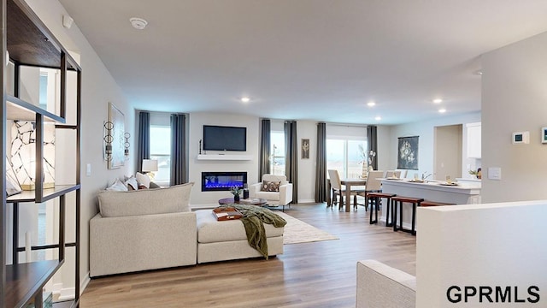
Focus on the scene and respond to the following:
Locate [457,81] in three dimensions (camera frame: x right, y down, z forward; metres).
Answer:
(2.64, -1.04, 4.12)

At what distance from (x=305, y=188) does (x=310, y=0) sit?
697 cm

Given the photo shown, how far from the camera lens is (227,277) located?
3113 mm

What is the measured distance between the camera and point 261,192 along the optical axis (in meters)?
7.07

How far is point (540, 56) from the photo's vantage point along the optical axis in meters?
2.55

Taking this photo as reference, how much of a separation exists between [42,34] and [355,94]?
4473 millimetres

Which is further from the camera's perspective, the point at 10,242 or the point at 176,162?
the point at 176,162

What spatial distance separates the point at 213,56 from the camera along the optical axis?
10.5 feet

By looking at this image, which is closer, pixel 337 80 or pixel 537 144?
pixel 537 144

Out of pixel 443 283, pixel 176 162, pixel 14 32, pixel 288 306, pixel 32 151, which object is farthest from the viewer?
pixel 176 162

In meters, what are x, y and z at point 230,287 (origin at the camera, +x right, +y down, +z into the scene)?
(-0.43, 1.34, 2.87)

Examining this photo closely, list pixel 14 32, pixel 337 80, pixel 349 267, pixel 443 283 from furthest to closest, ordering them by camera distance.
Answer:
1. pixel 337 80
2. pixel 349 267
3. pixel 14 32
4. pixel 443 283

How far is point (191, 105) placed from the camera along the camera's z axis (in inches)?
249

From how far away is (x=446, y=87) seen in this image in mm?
4477

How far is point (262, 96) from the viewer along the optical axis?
5.23m

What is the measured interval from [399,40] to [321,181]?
6209 millimetres

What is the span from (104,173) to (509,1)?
4445mm

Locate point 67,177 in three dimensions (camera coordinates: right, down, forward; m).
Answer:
(-1.90, 0.22, 2.65)

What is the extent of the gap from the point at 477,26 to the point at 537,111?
37.9 inches

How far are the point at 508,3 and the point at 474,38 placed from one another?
63cm

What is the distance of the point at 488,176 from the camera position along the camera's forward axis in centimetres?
295

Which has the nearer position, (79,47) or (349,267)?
(79,47)

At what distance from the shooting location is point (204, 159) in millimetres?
7395
